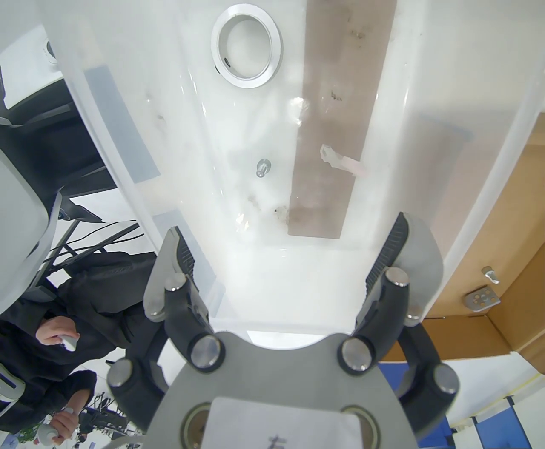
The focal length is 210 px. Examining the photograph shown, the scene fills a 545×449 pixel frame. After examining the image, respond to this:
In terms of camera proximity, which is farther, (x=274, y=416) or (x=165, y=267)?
(x=165, y=267)

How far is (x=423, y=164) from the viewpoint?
15.6 cm

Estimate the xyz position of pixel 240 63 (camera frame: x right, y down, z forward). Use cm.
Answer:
(-2.9, -11.3, 14.6)

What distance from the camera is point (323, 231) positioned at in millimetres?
239

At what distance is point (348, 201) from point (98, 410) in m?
6.987

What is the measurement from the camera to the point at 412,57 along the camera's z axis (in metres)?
0.140

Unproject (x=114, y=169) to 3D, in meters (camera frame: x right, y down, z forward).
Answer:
(-0.084, -0.024, 0.098)

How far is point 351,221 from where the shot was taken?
0.229 m

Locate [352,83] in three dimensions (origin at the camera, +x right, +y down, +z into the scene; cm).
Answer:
(5.4, -10.0, 15.2)

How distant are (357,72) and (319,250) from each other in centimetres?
18.6

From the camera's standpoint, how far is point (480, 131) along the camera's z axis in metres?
0.104

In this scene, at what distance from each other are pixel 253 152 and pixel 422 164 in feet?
0.455

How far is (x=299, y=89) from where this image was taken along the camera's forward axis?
0.514 feet

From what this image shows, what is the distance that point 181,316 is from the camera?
2.80 inches

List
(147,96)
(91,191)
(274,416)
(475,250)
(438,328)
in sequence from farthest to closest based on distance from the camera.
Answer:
(91,191) → (438,328) → (475,250) → (147,96) → (274,416)

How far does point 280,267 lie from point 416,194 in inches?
7.14

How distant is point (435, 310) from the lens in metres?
0.318

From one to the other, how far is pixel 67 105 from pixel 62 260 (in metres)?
0.734

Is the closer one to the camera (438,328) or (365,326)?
(365,326)

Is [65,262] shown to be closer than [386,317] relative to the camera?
No

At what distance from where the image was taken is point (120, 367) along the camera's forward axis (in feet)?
0.211

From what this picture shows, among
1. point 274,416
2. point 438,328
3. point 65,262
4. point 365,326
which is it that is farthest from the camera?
point 65,262

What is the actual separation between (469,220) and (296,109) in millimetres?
139
